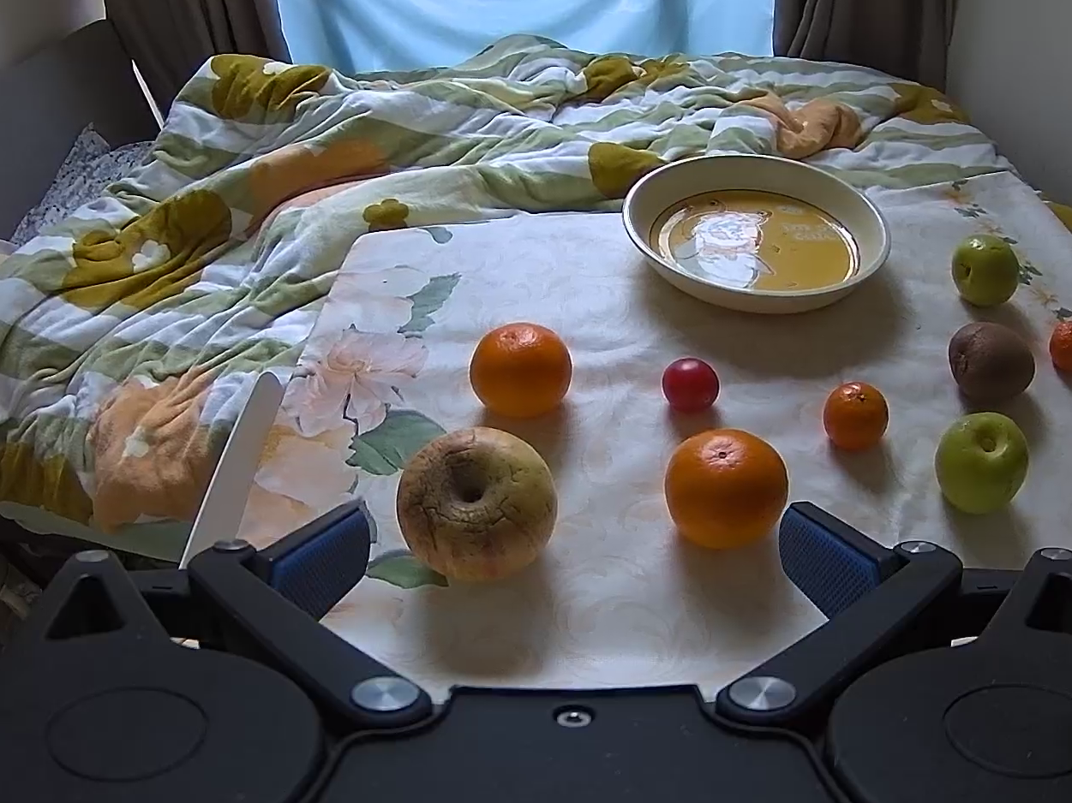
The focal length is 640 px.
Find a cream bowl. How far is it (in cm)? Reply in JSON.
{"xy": [685, 178], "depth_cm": 51.3}
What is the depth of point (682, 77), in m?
1.159
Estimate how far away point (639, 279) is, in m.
0.454
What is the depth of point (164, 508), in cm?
62.5
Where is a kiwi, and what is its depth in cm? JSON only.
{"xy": [991, 359], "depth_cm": 32.5}
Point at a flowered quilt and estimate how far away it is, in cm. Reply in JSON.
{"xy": [86, 390], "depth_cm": 69.2}
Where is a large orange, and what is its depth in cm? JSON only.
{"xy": [724, 479], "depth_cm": 27.3}
